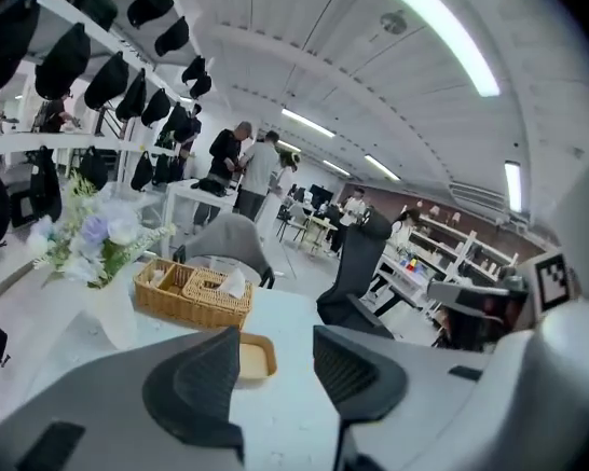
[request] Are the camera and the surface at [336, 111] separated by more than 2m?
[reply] Yes.
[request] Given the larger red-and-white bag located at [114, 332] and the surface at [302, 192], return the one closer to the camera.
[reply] I can't tell, because I don't see any larger red-and-white bag.
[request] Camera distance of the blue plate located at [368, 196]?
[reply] I don't see the blue plate anywhere in the frame.
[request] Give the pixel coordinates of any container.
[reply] [256, 355]
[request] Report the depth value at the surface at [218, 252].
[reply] 0.9m.
